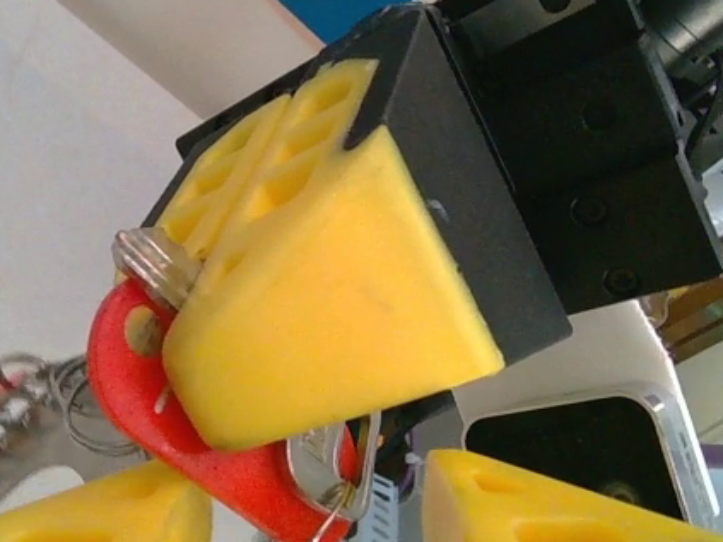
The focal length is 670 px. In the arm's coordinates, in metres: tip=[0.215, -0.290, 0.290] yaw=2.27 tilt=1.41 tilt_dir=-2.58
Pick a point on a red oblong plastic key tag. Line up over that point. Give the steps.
Red oblong plastic key tag: pixel (250, 481)
Going straight down, the gripper lands at: (318, 483)
Error right in the image ≈ -0.014 m
Error up in the image ≈ -0.008 m
Image right, in the arm's axes = (cos(yaw), sin(yaw)) = (cos(2.27), sin(2.27)) = (-0.644, 0.765)
Image up, in the arm's axes = (-sin(yaw), cos(yaw)) = (-0.765, -0.644)
Move = error right * image right + error up * image up = -0.014 * (-0.644, 0.765) + (-0.008) * (-0.765, -0.644) = (0.015, -0.006) m
New position = tip + move = (0.215, -0.290) + (0.015, -0.006) = (0.230, -0.296) m
Length of the move = sqrt(0.015^2 + (-0.006)^2) = 0.016 m
Lined up before the move (within 0.02 m)? 0.016 < 0.02, so yes
